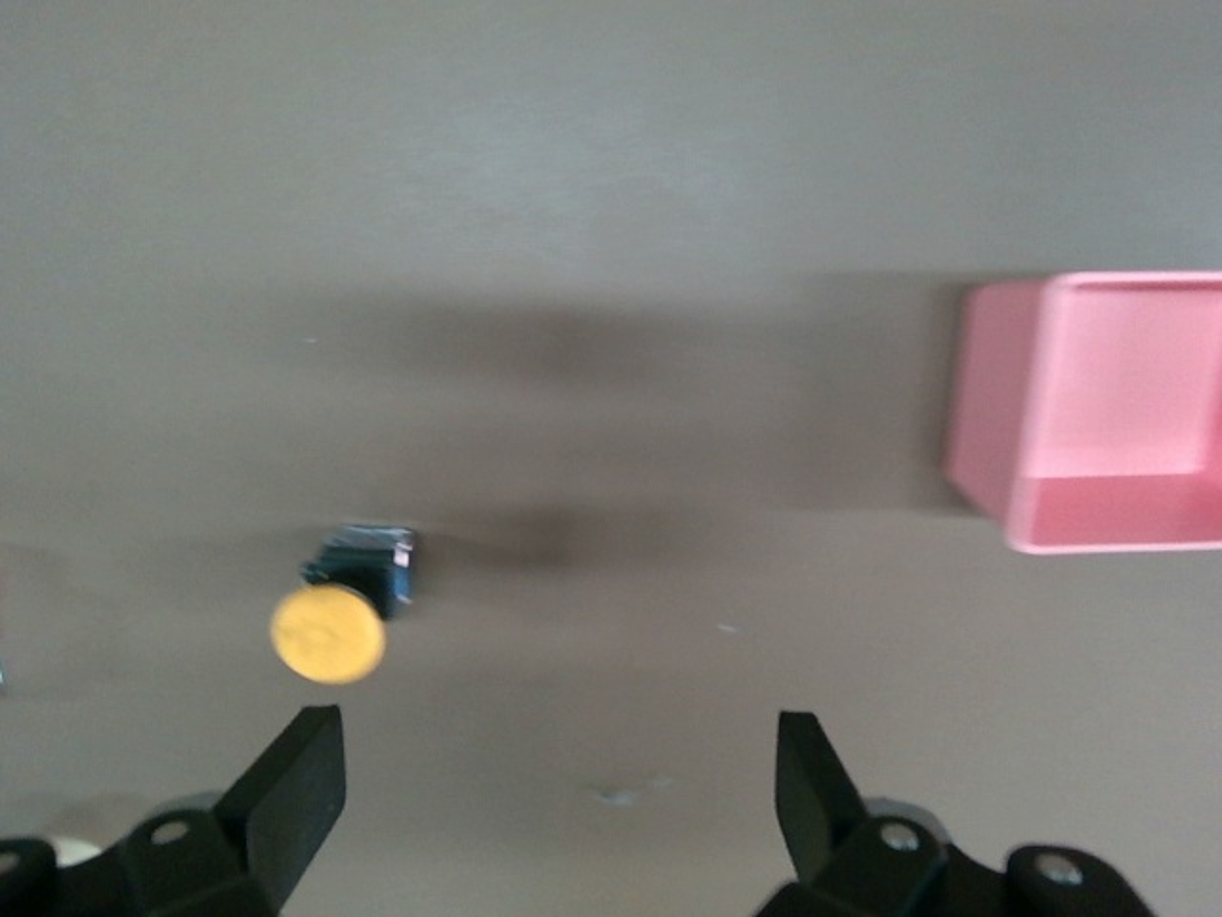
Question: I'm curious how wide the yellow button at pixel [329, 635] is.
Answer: approximately 40 mm

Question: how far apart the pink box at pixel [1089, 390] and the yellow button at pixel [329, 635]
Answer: approximately 355 mm

